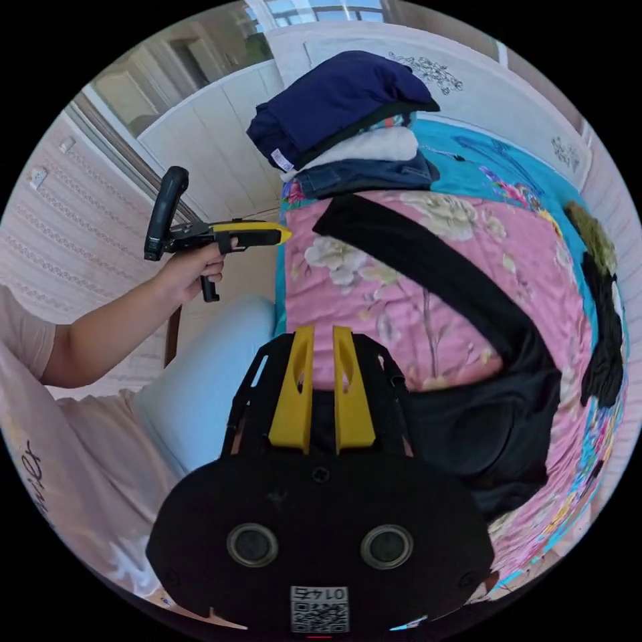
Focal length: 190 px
| the surface at (161,404) depth from viewpoint | 280 millimeters |
| distance from camera to the surface at (483,311) | 267 millimeters |
| measured depth of the surface at (266,388) | 77 millimeters |
